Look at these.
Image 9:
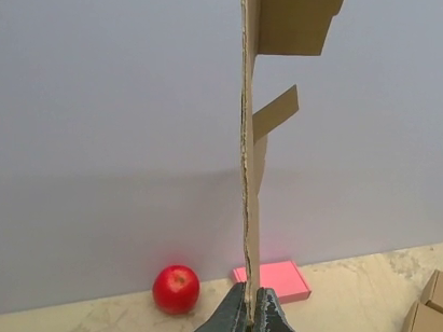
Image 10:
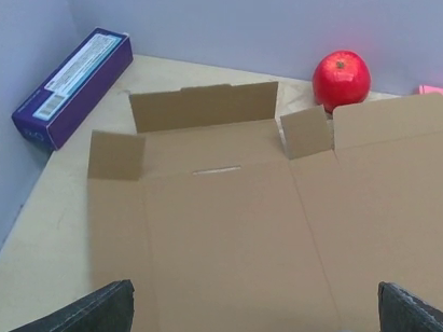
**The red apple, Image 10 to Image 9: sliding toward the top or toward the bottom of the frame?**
toward the bottom

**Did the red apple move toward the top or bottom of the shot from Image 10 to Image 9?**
bottom

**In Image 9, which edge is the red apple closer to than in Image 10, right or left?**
left

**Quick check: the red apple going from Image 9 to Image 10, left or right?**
right

